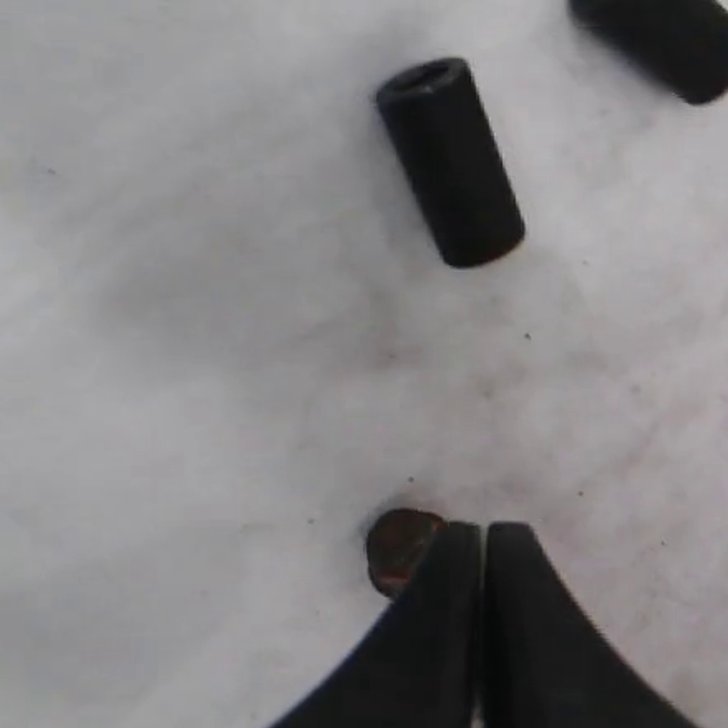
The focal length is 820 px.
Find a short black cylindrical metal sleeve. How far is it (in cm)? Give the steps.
Location: (430, 106)
Opposite edges: (416, 66), (486, 261)
Size in pixels = √((486 - 416)² + (261 - 66)²) = 207 px
True size ≈ 3.6 cm
Distance from the camera = focal length · true size / size in pixels = 820 · 3.6 / 207 = 14.3 cm
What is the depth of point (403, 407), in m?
0.174
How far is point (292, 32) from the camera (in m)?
0.138
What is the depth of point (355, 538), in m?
0.182
